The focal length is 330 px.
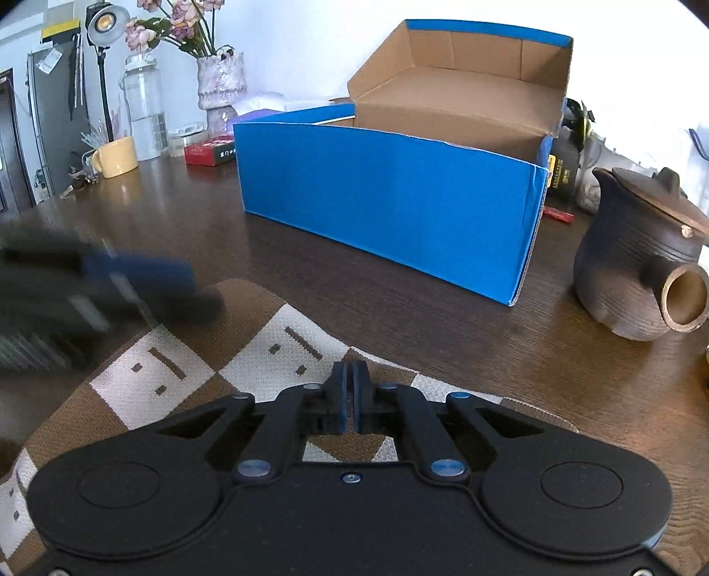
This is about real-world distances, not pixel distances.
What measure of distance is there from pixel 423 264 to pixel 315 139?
0.436 ft

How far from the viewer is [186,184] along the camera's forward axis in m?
0.45

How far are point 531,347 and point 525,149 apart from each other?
0.26 metres

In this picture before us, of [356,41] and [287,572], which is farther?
[356,41]

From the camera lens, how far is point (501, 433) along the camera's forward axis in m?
0.07

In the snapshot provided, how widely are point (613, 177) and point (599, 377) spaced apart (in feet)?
0.45

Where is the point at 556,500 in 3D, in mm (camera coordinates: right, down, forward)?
(36, 36, 40)

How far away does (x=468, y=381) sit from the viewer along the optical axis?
0.16 meters

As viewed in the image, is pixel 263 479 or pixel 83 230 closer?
pixel 263 479

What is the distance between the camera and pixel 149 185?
0.47m

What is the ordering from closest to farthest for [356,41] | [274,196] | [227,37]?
1. [274,196]
2. [356,41]
3. [227,37]

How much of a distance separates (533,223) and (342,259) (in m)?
0.15

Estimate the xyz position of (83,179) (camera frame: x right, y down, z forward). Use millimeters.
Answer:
(-602, -258, 534)

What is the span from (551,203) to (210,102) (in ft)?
2.49

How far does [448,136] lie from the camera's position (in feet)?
1.21

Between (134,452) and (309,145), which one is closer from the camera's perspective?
(134,452)

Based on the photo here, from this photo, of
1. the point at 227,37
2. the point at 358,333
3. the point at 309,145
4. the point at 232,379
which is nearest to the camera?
the point at 232,379

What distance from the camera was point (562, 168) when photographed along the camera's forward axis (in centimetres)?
37.6

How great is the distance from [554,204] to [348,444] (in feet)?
1.43

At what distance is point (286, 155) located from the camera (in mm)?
275

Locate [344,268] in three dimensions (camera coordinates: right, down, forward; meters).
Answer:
(-0.003, -0.019, 0.256)

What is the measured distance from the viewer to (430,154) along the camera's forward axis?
20.0 centimetres

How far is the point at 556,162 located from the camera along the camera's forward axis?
14.89 inches
